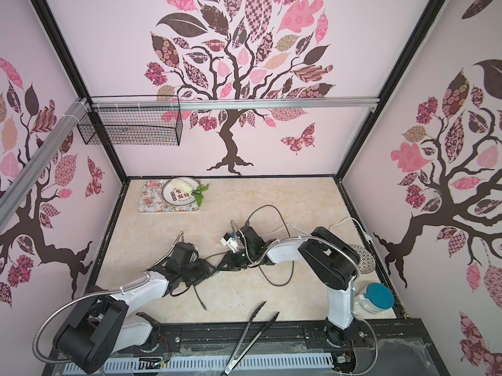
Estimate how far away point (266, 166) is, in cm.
124.4
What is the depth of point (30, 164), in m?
0.648
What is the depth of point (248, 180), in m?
1.220
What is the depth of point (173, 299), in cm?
84.2
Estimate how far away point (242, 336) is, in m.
0.743
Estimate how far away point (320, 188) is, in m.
1.188
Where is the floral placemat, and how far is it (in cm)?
(151, 200), 113.3 cm
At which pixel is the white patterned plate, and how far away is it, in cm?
(178, 191), 116.2 cm
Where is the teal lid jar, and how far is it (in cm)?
(377, 298), 77.0 cm
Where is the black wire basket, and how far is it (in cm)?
(130, 117), 94.9 cm
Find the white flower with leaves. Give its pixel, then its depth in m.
(184, 184), 1.126 m
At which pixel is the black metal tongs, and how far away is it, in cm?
(245, 349), 71.8 cm
